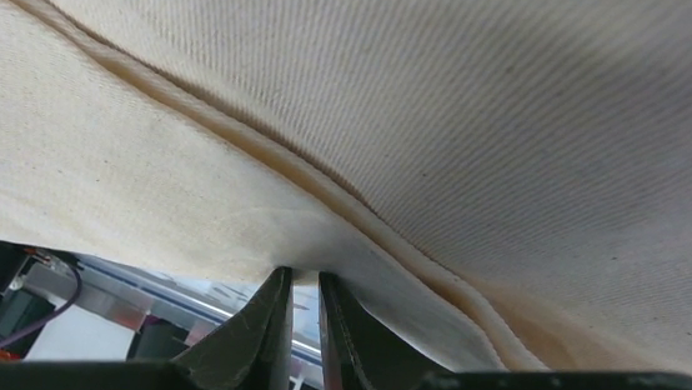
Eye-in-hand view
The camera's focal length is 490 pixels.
fingertip-to-cloth at [434, 108] lateral offset (cm; count right as positive)	+1.7
